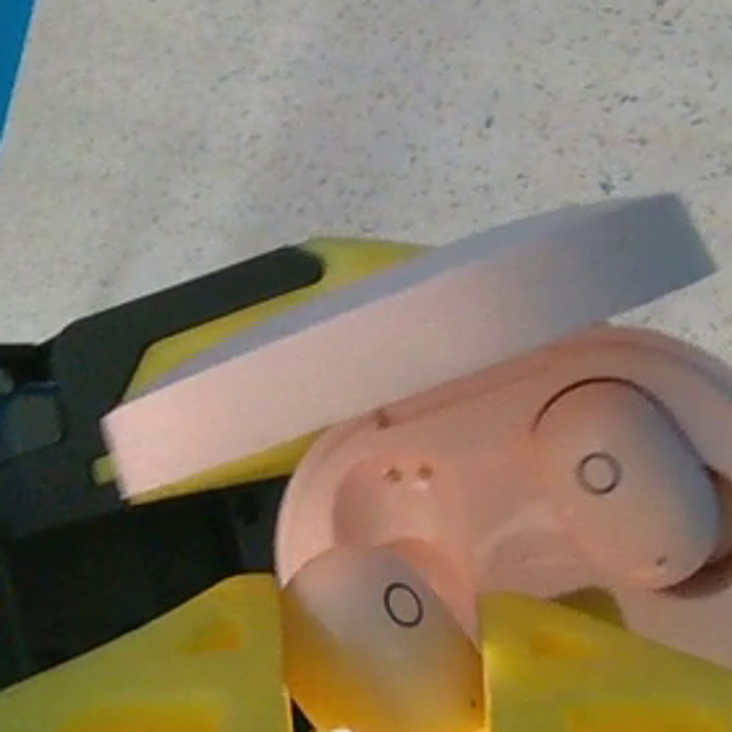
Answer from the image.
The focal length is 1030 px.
> how long the pink earbud at (x=628, y=487) is (millimeters)?
21
> I'm curious how wide the pink earbud at (x=628, y=487) is. (in millimeters)
14
> How far away does the pink earbud at (x=628, y=487) sit from the point where this was shot (millimeters)?
100
